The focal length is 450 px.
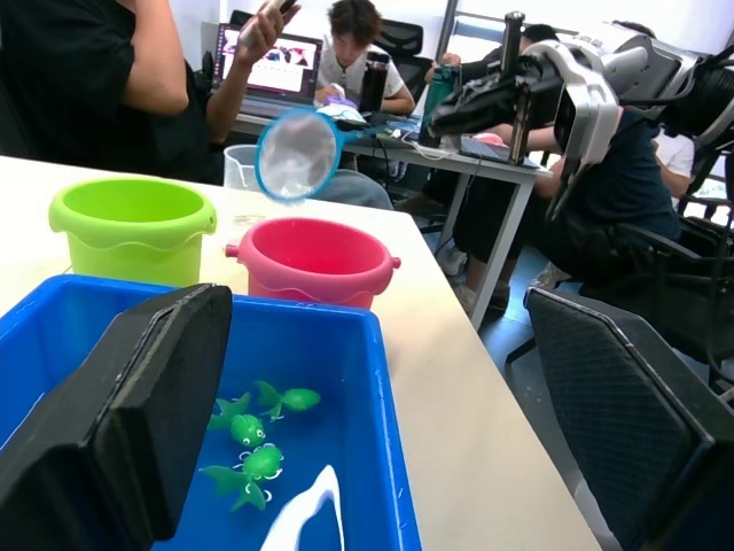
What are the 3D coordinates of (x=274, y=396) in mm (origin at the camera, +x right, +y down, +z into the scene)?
(-55, 74, 276)

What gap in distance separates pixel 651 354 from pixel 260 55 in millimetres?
972

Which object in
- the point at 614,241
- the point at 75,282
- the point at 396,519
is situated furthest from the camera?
the point at 614,241

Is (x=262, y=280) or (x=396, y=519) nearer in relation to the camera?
(x=396, y=519)

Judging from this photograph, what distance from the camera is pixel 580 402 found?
0.076 meters

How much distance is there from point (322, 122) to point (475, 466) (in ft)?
1.069

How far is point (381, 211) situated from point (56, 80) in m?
0.639

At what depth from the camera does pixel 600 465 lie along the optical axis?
72 mm

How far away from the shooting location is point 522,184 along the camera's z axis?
1.106 metres

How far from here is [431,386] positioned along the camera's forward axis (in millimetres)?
350

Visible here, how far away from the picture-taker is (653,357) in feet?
0.215

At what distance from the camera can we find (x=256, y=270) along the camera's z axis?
325mm

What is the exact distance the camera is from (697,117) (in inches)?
14.86

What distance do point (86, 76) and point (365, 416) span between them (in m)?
0.879

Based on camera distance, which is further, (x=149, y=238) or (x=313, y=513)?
(x=149, y=238)

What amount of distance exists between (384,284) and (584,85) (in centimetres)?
19.0

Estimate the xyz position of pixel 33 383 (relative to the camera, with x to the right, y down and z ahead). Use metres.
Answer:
(-0.174, 0.056, 0.234)

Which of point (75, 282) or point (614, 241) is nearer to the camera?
point (75, 282)

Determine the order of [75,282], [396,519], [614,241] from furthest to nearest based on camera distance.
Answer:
[614,241] → [75,282] → [396,519]

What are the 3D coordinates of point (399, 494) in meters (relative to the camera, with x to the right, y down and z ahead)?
(0.013, 0.083, 0.171)

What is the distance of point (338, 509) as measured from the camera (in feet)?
0.722

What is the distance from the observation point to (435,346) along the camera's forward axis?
1.331 ft

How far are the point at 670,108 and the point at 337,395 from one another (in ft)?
1.241
